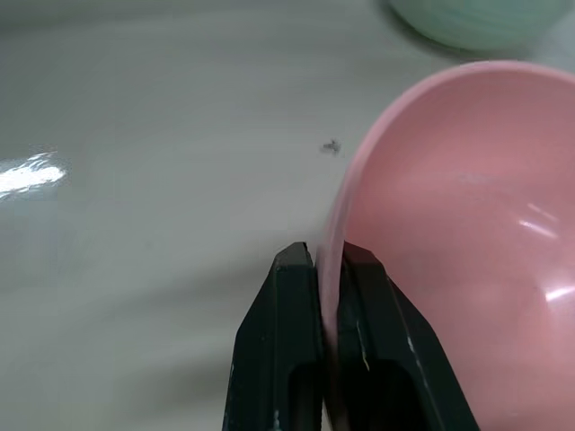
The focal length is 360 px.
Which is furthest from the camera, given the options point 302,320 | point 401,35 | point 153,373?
point 401,35

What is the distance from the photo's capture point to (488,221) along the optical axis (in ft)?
0.441

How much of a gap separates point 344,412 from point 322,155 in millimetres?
126

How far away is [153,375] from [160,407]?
0.010 metres

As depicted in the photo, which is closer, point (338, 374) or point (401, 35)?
point (338, 374)

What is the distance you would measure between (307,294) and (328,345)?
0.011m

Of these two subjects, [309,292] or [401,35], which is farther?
[401,35]

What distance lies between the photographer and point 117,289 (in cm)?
13.1

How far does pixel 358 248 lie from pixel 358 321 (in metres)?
0.019

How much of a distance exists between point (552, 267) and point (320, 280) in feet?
0.384

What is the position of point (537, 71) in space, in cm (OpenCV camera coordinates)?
(6.5, -3.7, 8.9)

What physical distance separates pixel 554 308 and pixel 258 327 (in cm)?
12.9

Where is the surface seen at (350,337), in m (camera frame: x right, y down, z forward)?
(0.012, 0.022, 0.063)

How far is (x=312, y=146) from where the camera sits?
0.568 feet

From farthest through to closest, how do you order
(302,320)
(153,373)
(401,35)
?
(401,35) → (153,373) → (302,320)

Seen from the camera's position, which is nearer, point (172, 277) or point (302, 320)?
point (302, 320)

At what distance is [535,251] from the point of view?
0.447 feet

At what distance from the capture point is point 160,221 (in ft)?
0.485

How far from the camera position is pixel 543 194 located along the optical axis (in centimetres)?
13.2

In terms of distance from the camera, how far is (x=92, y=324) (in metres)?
0.124

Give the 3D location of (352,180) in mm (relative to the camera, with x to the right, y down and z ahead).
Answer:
(15, -7, 78)

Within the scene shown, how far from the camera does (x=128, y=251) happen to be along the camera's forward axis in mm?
140

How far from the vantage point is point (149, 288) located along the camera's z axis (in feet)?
0.435
